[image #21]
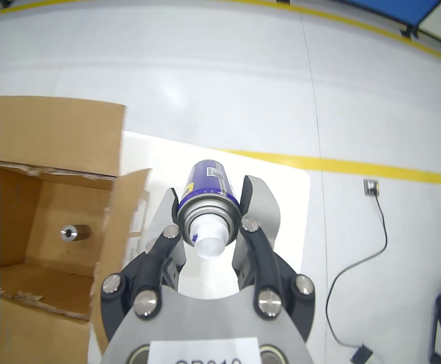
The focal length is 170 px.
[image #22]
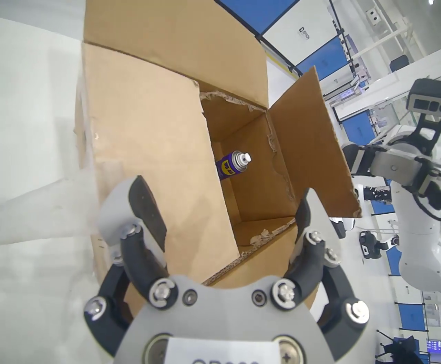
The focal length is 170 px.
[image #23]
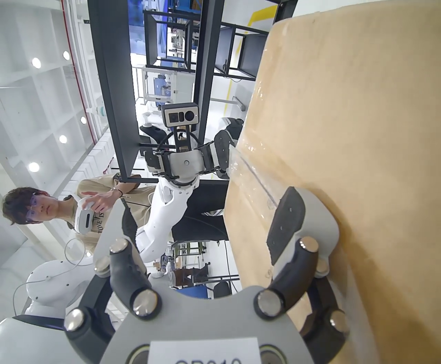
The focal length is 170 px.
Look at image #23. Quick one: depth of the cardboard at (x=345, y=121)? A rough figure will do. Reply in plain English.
Seen from the camera, the cardboard at (x=345, y=121) lies at a depth of 7 centimetres.
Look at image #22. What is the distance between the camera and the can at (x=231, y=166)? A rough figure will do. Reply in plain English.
The scene depth at the can at (x=231, y=166) is 32 centimetres.
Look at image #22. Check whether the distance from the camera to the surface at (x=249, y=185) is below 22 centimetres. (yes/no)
No
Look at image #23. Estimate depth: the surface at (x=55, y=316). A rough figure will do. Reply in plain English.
Along the camera's viewing axis, the surface at (x=55, y=316) is 37 centimetres out.
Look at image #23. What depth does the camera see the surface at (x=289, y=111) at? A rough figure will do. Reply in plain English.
The surface at (x=289, y=111) is at a depth of 11 centimetres.
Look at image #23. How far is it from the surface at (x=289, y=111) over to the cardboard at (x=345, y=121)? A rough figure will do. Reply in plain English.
From the surface at (x=289, y=111) to the cardboard at (x=345, y=121) it is 4 centimetres.
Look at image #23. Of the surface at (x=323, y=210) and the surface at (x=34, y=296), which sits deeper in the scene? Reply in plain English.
When the surface at (x=323, y=210) and the surface at (x=34, y=296) are compared by camera distance, the farther is the surface at (x=34, y=296).
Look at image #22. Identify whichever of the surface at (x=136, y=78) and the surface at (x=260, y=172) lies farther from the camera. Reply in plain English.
Seen from the camera, of the surface at (x=136, y=78) and the surface at (x=260, y=172) the further one is the surface at (x=260, y=172).
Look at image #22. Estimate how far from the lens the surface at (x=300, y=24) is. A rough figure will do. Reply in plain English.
The surface at (x=300, y=24) is at a depth of 225 centimetres.
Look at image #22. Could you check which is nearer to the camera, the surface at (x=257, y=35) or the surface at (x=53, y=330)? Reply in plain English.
Of the surface at (x=257, y=35) and the surface at (x=53, y=330), the camera is closer to the surface at (x=53, y=330).
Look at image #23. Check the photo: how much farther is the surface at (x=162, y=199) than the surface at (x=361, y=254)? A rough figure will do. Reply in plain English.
The surface at (x=162, y=199) is farther from the camera than the surface at (x=361, y=254) by 36 centimetres.
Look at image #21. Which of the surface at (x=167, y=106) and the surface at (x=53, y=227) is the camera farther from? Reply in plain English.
Of the surface at (x=167, y=106) and the surface at (x=53, y=227), the one with the larger depth is the surface at (x=167, y=106).
